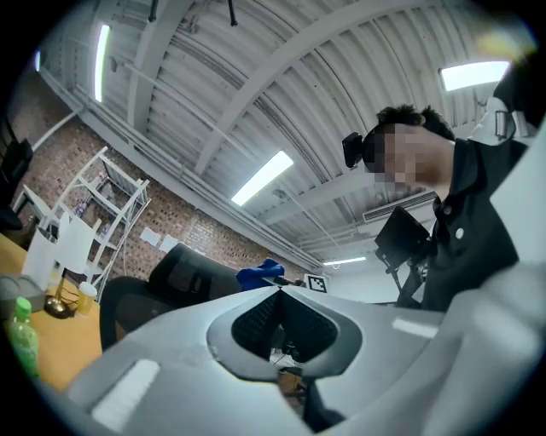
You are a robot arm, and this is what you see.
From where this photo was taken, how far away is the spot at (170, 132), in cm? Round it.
165 cm
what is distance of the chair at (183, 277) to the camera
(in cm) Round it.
29 cm
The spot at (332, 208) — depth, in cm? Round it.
240 cm
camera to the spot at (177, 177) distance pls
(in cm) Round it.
195 cm
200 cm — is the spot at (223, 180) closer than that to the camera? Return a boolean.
false
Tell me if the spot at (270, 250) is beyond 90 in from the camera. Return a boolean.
true
